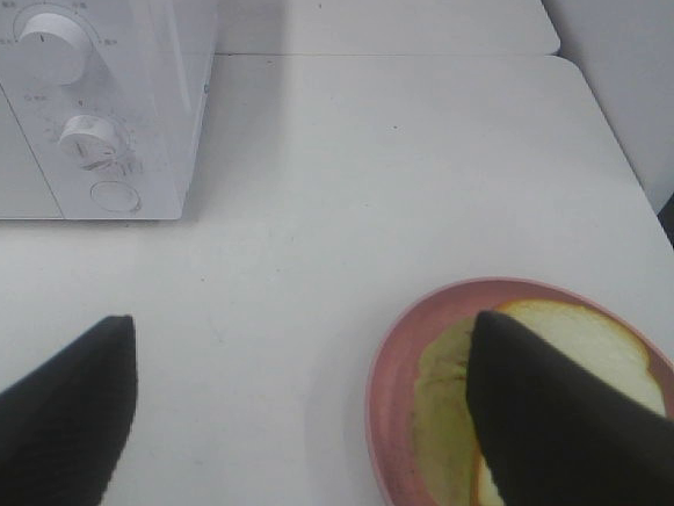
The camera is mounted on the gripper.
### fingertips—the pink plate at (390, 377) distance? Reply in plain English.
Close to 28 cm.

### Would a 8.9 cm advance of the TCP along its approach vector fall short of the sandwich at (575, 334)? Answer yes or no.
Yes

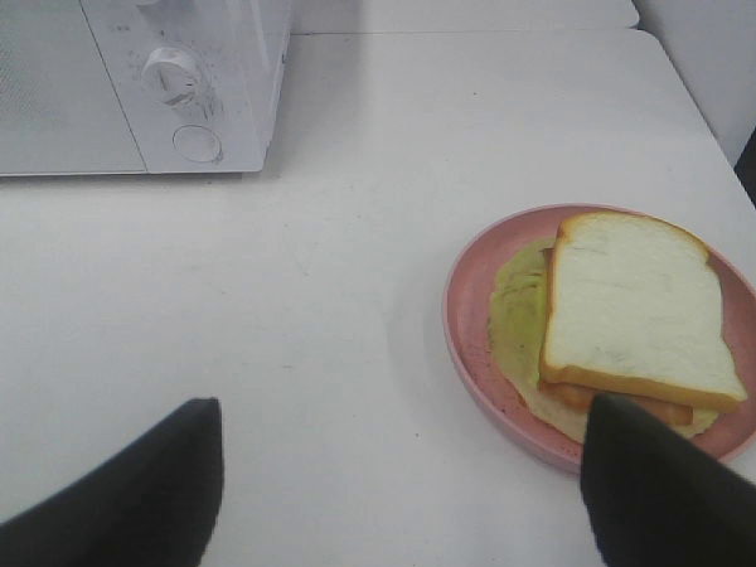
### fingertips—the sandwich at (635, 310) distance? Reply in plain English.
Close to 30 cm.

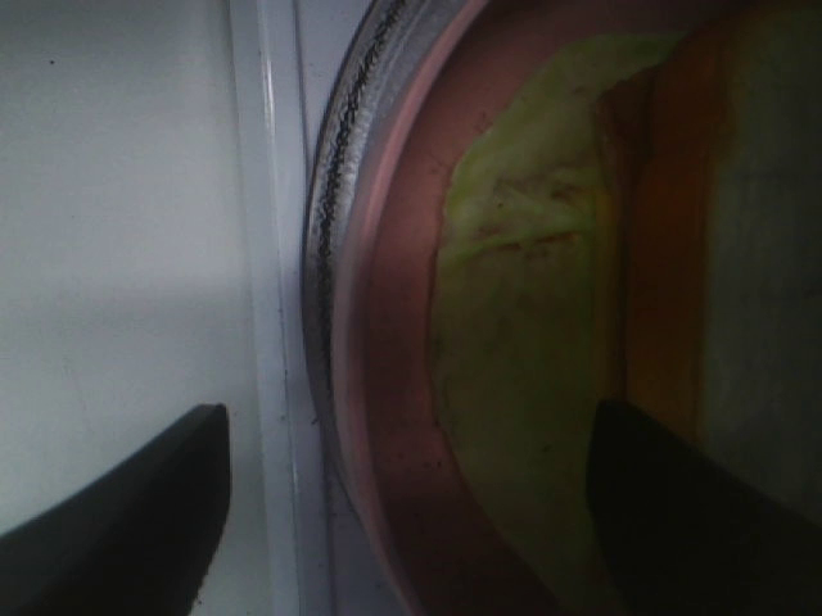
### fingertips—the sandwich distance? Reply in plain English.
Close to 5 cm.

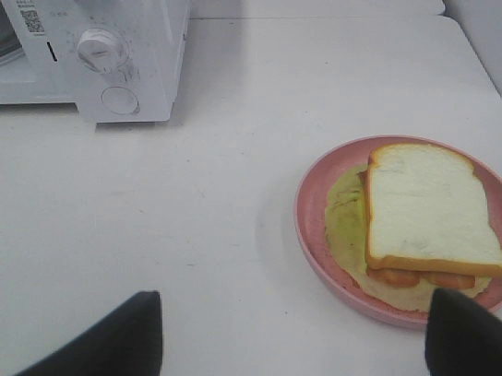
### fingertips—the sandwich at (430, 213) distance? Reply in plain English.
Close to 29 cm.

